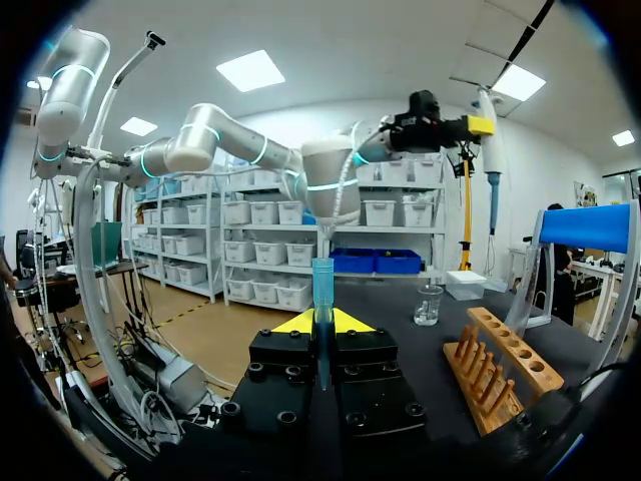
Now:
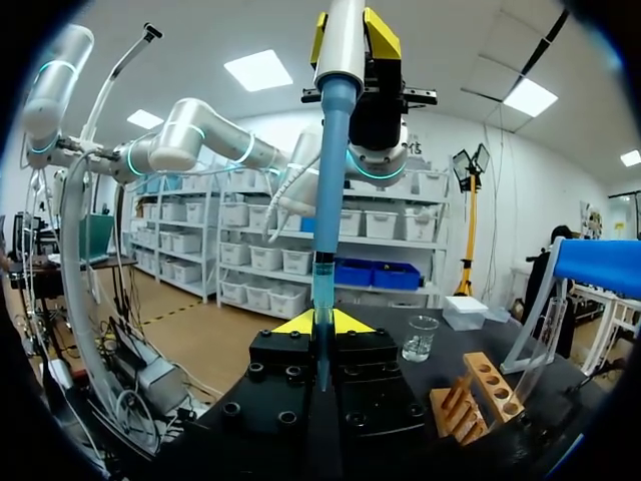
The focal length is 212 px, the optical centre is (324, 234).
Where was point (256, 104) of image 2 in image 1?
[250, 104]
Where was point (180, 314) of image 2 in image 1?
[189, 315]
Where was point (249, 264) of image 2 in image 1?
[254, 260]
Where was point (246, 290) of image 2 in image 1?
[253, 285]
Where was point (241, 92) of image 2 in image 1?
[234, 93]
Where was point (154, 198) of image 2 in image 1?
[154, 204]
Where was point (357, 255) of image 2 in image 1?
[358, 244]
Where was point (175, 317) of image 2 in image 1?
[184, 318]
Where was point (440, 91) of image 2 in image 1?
[430, 82]
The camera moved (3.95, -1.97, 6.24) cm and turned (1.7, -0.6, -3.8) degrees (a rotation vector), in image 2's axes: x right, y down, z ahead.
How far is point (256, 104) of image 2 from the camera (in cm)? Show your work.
Same point in image 1: (250, 104)
Lens distortion: too large to triangulate
Estimated depth ≈ 242.0 cm
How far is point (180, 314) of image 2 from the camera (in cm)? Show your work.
Same point in image 1: (189, 315)
Lens distortion: too large to triangulate
Estimated depth ≈ 175.7 cm
